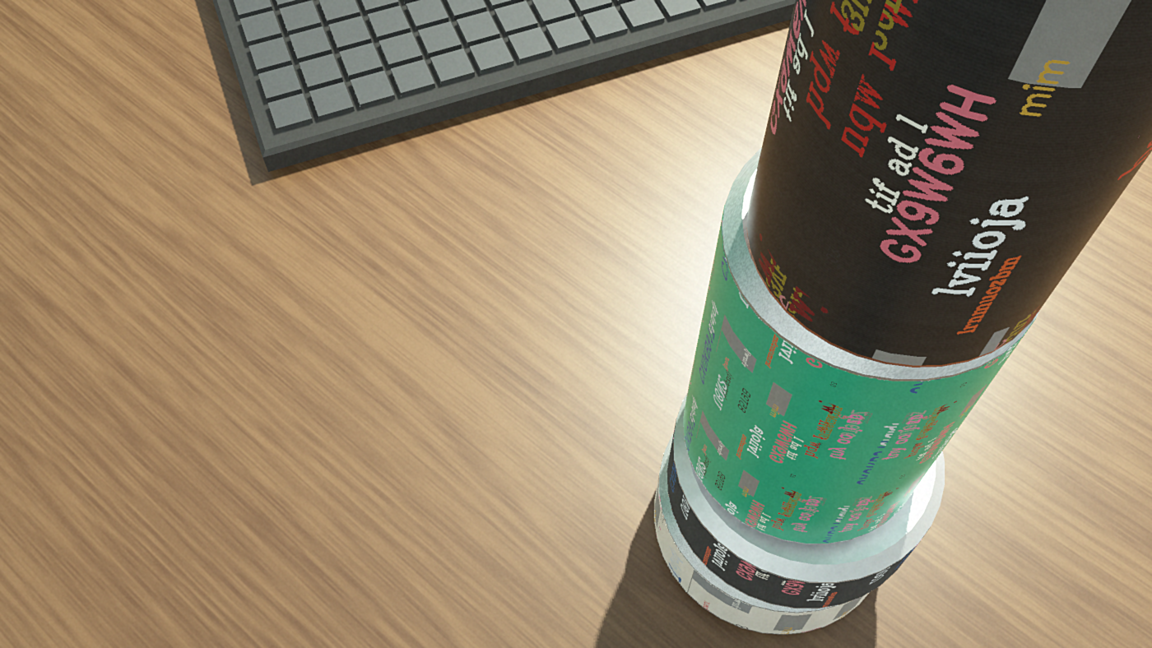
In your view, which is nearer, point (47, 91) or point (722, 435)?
point (722, 435)

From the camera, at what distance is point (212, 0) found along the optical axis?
0.52 meters

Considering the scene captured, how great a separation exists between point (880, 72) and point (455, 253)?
1.019 ft

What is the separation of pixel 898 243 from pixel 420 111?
332 mm

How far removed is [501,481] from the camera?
1.321 ft

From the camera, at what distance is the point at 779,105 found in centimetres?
19.8

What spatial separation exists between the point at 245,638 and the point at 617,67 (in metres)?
0.30

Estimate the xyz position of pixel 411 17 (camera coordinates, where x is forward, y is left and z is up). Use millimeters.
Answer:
(510, 79, 146)

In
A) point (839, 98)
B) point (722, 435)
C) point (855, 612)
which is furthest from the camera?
point (855, 612)

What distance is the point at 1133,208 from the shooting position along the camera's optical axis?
0.47 meters

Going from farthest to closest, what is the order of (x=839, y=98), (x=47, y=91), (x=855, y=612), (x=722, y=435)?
(x=47, y=91) → (x=855, y=612) → (x=722, y=435) → (x=839, y=98)

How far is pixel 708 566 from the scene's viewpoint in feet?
1.12

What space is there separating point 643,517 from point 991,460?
13.5 centimetres

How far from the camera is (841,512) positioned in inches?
11.47

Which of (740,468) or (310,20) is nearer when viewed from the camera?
(740,468)

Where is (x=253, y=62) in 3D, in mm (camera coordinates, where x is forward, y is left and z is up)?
(495, 149, 121)

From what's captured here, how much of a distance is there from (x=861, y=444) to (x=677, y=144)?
0.854 feet

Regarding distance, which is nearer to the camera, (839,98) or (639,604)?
(839,98)

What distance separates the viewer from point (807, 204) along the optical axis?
197 mm

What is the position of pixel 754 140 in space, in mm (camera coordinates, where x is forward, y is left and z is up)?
(490, -82, 84)

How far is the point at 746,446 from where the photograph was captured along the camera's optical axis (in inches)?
10.99

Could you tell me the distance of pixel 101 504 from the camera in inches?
15.65

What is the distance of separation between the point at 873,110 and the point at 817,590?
194mm
